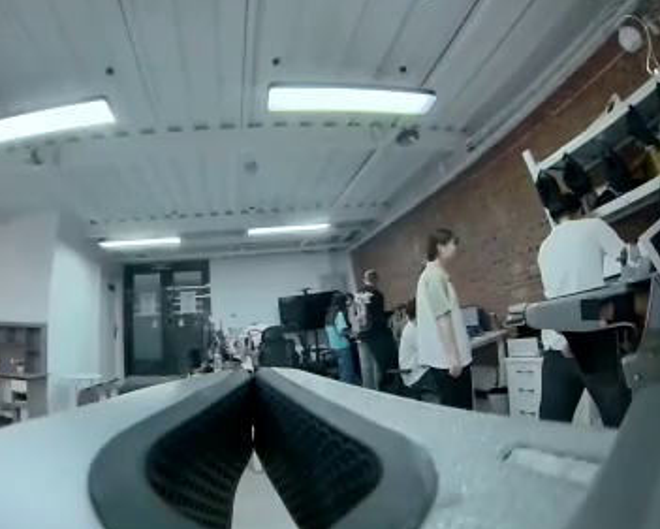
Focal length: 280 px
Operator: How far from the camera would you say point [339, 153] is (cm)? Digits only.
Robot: 324.2
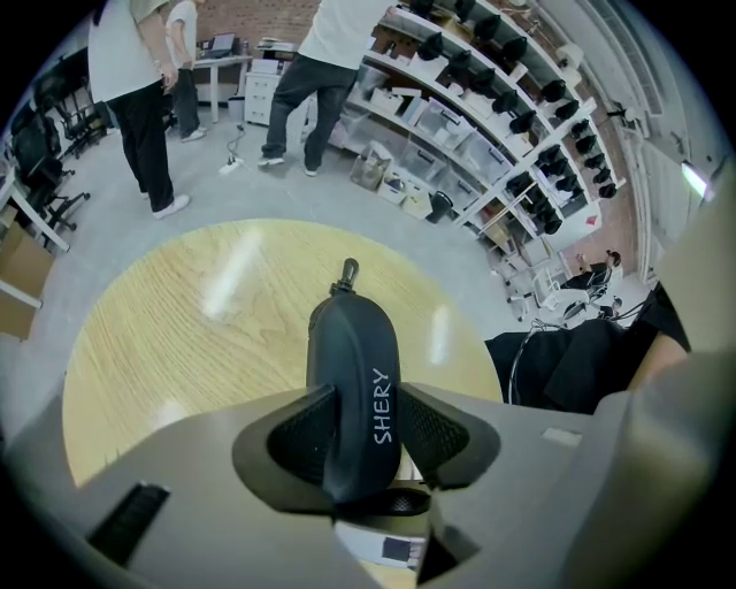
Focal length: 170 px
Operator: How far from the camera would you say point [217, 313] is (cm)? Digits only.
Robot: 12.8
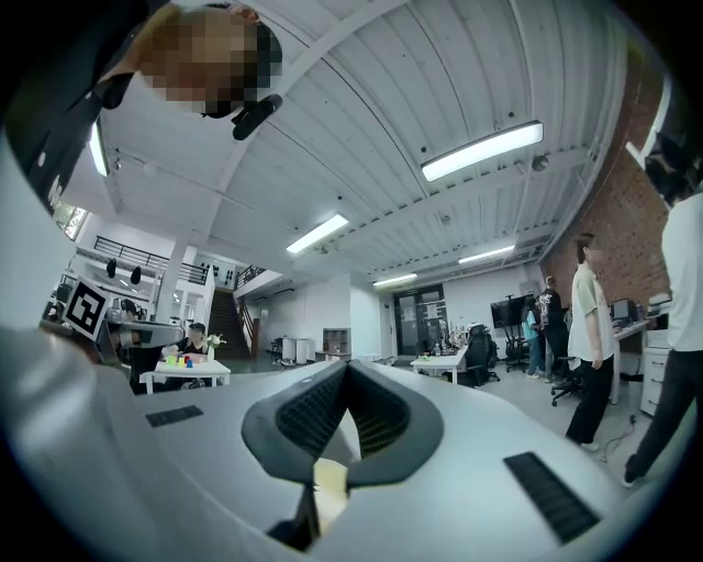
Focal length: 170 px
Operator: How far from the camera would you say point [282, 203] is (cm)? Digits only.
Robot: 222.2
